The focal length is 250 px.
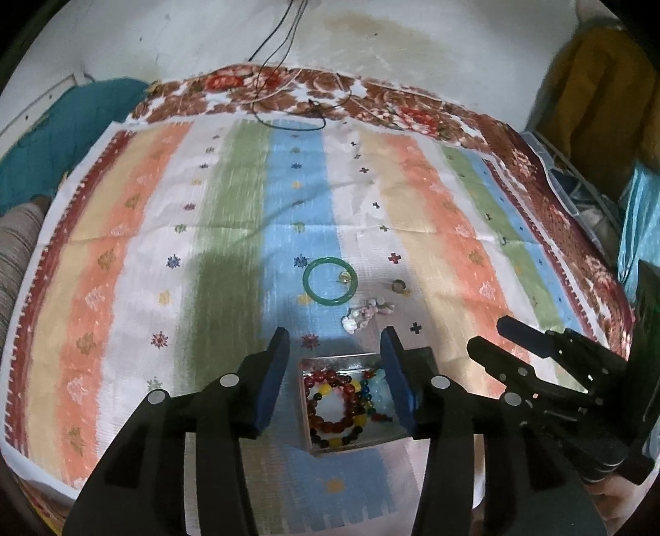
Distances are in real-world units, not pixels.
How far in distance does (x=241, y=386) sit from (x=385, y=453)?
23.5cm

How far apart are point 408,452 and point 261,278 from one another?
0.284m

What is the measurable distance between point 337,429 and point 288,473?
7.3cm

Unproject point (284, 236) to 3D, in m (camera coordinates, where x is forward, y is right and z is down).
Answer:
(0.367, -0.073, -0.052)

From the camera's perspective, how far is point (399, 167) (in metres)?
0.547

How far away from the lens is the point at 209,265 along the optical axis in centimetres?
31.3

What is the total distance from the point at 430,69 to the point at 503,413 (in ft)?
3.644

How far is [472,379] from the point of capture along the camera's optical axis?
0.293m

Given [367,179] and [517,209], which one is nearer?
[367,179]

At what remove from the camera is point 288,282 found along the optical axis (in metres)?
0.329

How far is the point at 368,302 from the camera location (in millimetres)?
334

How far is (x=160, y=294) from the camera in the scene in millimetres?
272

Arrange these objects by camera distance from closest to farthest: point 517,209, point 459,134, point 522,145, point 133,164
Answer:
point 133,164 < point 517,209 < point 459,134 < point 522,145

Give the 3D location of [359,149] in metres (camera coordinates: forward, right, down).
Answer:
(0.546, 0.060, -0.288)

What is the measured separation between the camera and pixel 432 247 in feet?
1.368

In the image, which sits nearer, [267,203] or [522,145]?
[267,203]

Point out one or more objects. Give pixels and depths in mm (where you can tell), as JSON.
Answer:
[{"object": "red bead bracelet", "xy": [330, 402]}, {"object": "striped cloth", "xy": [231, 231], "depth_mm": 353}, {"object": "small square metal tin", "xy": [351, 447]}]

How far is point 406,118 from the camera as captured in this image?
0.713 metres
